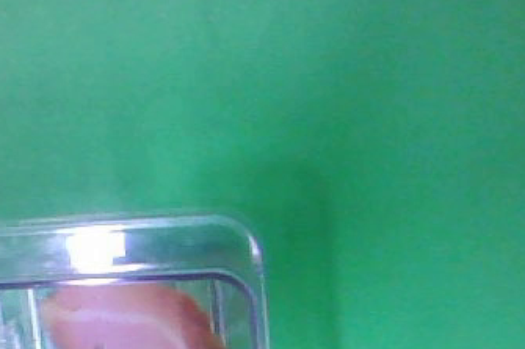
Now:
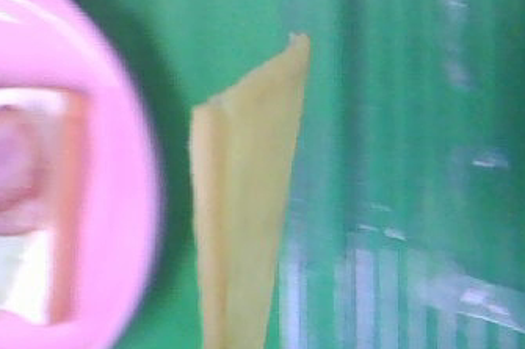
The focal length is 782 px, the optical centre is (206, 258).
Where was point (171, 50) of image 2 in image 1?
out of view
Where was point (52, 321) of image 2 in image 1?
out of view
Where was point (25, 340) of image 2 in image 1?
out of view
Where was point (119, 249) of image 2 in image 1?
out of view
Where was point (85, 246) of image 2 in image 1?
out of view
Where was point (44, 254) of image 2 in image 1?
out of view
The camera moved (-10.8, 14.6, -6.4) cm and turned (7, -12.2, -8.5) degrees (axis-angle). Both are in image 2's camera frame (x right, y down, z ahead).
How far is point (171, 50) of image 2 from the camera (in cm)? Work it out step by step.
Match in image 1: out of view, so can't triangulate
Depth by eye: about 34.3 cm
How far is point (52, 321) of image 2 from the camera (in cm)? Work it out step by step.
Match in image 1: out of view, so can't triangulate
Depth by eye: about 36.0 cm
